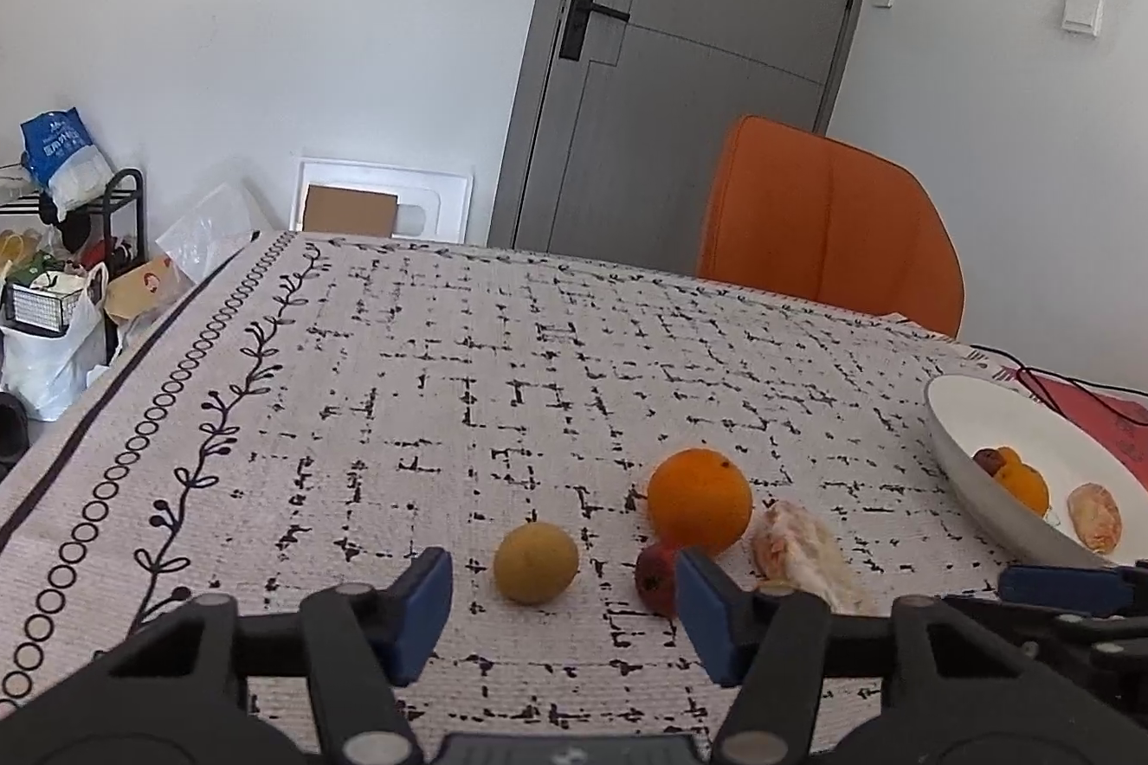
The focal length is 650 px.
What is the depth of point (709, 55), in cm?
149.3
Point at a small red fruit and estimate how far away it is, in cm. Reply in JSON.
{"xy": [654, 580], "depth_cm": 20.6}
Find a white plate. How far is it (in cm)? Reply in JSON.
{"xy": [970, 473], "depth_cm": 28.3}
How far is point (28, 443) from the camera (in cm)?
110.0
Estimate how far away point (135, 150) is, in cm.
135.5
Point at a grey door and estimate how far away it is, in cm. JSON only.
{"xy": [703, 28], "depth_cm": 145.2}
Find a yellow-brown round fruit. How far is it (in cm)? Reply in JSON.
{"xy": [535, 564], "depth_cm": 19.8}
